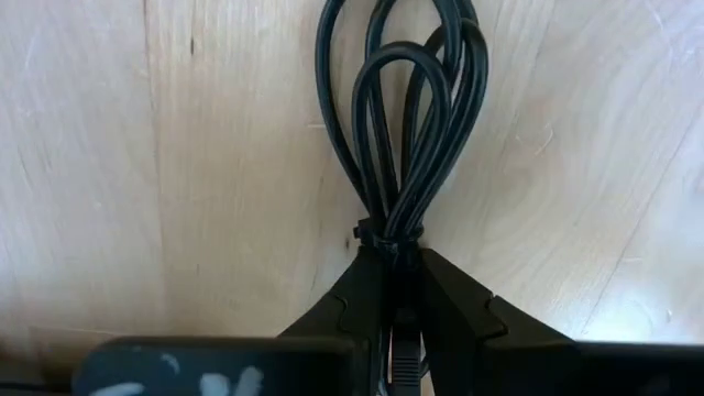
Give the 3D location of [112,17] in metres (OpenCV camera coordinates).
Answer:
(-0.055, -0.042, 0.080)

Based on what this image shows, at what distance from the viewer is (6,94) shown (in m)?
0.086

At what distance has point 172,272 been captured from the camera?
108mm

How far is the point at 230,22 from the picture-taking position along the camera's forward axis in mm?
80

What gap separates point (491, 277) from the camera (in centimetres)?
11.0

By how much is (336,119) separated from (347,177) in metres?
0.016

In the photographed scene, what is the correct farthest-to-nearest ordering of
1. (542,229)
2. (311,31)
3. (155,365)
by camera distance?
(542,229), (311,31), (155,365)

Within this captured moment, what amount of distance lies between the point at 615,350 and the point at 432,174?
2.18 inches

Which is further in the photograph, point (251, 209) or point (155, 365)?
point (251, 209)

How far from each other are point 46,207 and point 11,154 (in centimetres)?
1.6

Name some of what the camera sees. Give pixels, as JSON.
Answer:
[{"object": "black cord", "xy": [409, 121]}]

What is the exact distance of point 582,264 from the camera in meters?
0.108

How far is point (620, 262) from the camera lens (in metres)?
0.108

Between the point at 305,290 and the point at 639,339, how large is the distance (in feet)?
0.380

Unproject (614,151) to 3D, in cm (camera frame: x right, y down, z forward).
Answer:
(6.9, -1.3, 9.4)

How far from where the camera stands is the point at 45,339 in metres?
0.118

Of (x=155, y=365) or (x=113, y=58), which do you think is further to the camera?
(x=113, y=58)

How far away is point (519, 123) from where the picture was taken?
9.1cm
